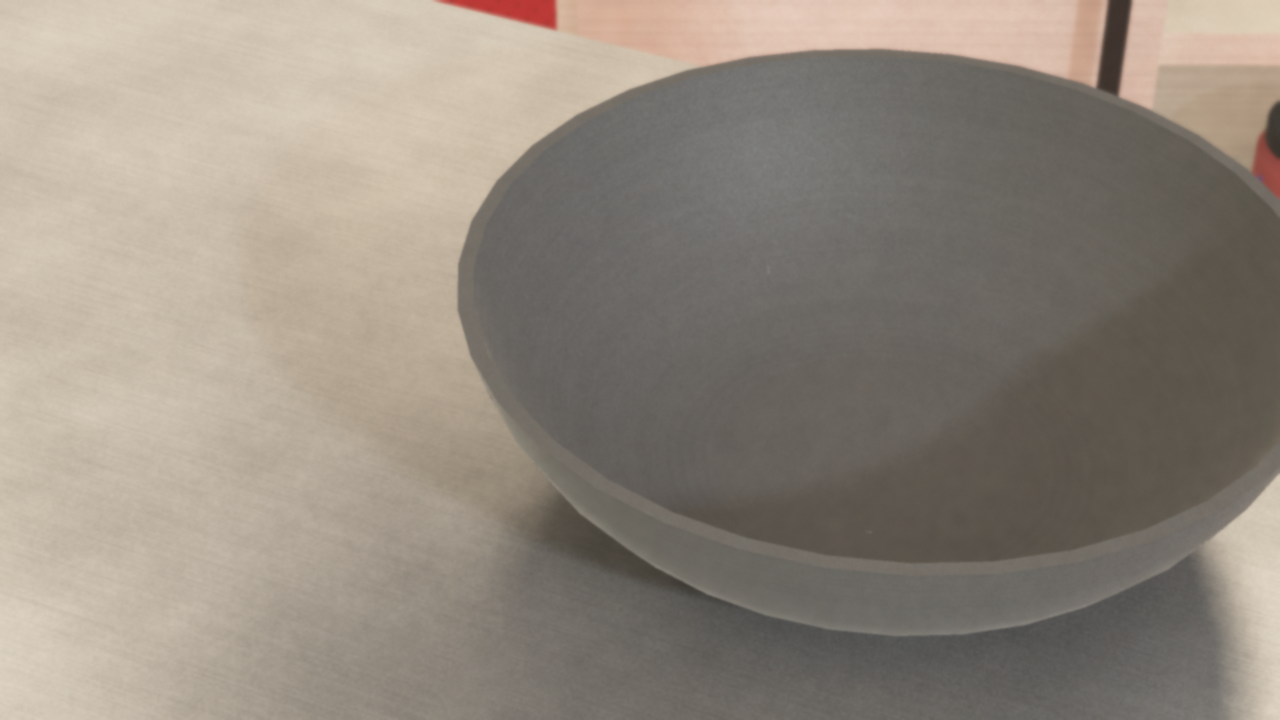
<question>Tell me: point <1256, 475> or point <925, 267>, which is nearer the camera?</question>
<answer>Looking at point <1256, 475> and point <925, 267>, the camera sits closer to point <1256, 475>.</answer>
<question>In this image, is the bowl near <885, 335> over 100 cm away from the camera? Reply YES or NO.</question>
<answer>NO</answer>
<question>Of the two, point <679, 503> and point <1167, 108>, which is closest to the camera?</question>
<answer>Between point <679, 503> and point <1167, 108>, the one more in the foreground is point <679, 503>.</answer>
<question>If I drew a straight line from point <582, 676> to the bowl near <885, 335>, how long would it be?</question>
<answer>The distance separating point <582, 676> and the bowl near <885, 335> is roughly 11.2 cm.</answer>
<question>What's the range from the camera to point <1263, 176>?</question>
<answer>The image puts point <1263, 176> at a depth of 145.2 cm.</answer>
<question>distance camera point <582, 676></question>
<answer>Looking through the camera, point <582, 676> is about 48.4 cm away.</answer>
<question>Checking: how far is point <491, 81> from my camera right now?</question>
<answer>In this image, the depth of point <491, 81> is roughly 63.9 cm.</answer>
<question>Can you estimate how far point <925, 267> is from point <1256, 475>?</question>
<answer>The distance from point <1256, 475> to point <925, 267> is 12.1 cm.</answer>
